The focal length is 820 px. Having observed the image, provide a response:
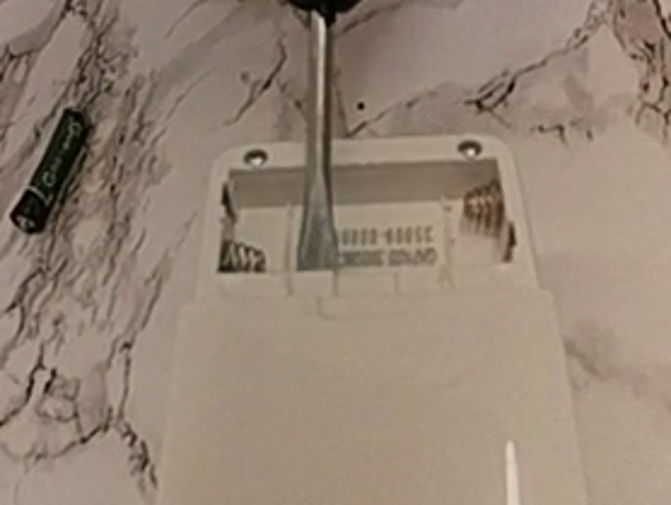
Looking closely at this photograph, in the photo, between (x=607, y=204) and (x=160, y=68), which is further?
(x=160, y=68)

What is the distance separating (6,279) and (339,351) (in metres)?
0.154

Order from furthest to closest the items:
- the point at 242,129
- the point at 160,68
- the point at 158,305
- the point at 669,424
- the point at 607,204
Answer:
the point at 160,68 > the point at 242,129 > the point at 158,305 > the point at 607,204 > the point at 669,424

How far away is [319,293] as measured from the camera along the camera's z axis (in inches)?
4.46

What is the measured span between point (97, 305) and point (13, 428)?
3.9 centimetres

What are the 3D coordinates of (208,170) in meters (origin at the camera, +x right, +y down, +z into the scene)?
(-0.034, -0.022, 0.219)

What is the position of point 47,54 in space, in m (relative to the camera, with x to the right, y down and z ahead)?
(-0.110, -0.074, 0.292)

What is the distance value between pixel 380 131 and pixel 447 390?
0.110 meters

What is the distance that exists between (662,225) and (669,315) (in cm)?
2.0

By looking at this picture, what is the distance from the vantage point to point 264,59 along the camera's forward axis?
0.778ft

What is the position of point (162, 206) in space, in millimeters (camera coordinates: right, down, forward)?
(-47, -12, 217)

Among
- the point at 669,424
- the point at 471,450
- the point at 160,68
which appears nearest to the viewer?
the point at 471,450

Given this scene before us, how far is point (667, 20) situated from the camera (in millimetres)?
185

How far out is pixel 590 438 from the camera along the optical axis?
0.457 ft

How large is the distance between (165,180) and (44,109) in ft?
0.255

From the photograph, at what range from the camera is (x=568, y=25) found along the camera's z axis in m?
0.197

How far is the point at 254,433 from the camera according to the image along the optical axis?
0.332ft

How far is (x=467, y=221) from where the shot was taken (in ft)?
0.429

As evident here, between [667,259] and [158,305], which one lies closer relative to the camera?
[667,259]

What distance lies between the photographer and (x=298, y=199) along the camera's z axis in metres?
0.135

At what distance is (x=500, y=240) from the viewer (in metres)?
0.125

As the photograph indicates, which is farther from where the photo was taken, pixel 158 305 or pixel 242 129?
pixel 242 129

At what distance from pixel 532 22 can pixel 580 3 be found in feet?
0.046
